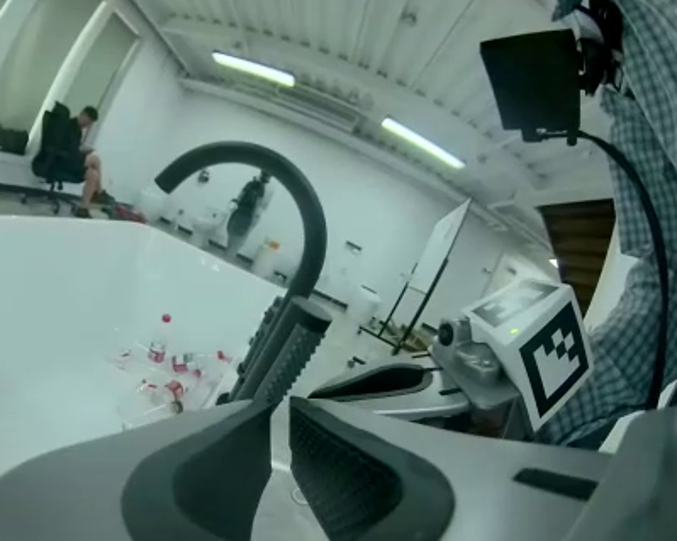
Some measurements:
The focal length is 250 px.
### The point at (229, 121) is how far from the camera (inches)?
159.3

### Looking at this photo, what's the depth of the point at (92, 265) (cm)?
64.2

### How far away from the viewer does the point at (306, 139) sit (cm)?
429.9

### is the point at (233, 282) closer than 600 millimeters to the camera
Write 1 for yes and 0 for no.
0

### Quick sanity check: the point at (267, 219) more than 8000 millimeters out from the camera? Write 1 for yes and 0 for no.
0

